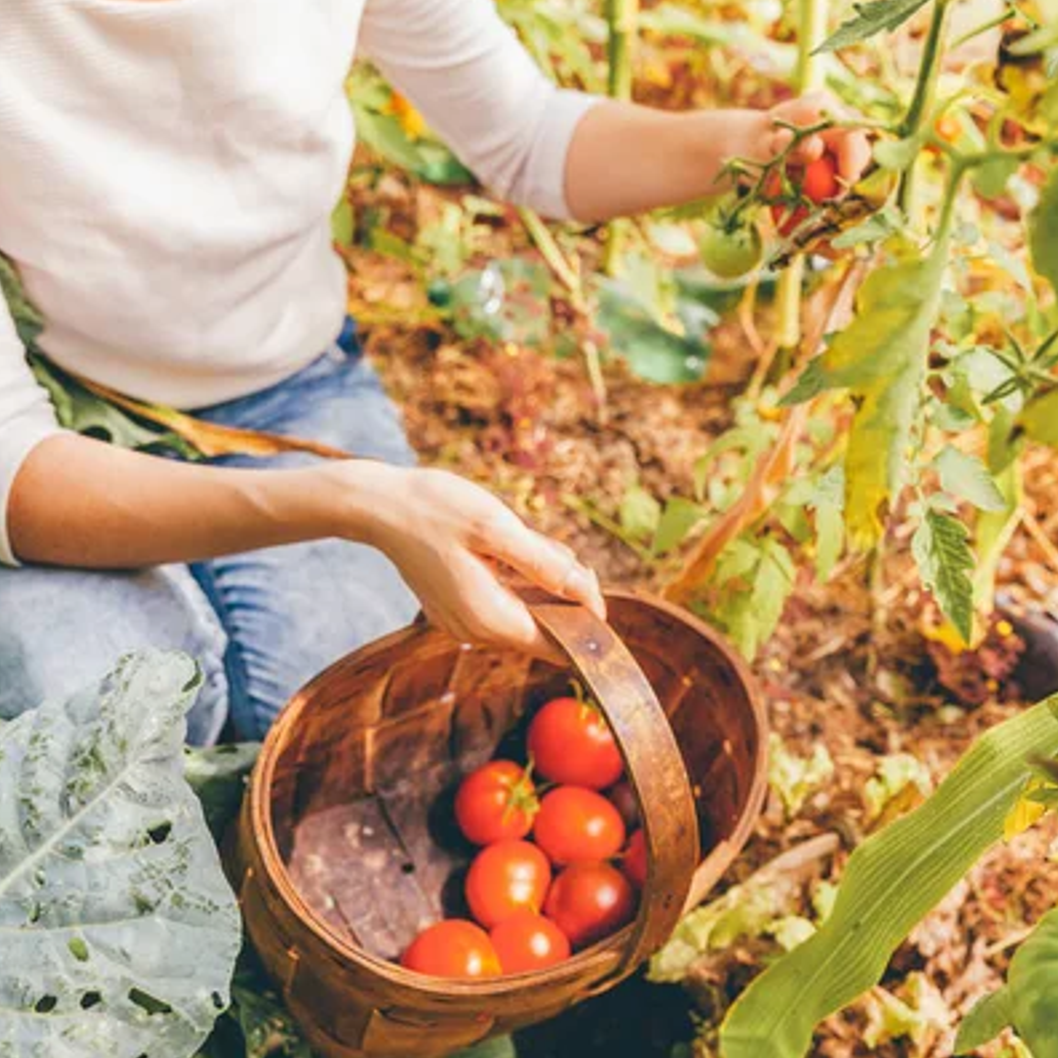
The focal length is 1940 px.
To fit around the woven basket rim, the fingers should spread 27.4 centimetres.
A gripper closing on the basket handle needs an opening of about 2.8 centimetres.
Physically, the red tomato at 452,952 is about 5.7 centimetres in length.
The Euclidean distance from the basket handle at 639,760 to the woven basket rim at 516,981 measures 13.7 centimetres.
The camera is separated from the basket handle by 101.4 centimetres.
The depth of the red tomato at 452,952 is 118.2 centimetres.
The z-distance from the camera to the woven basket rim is 102.8 centimetres.
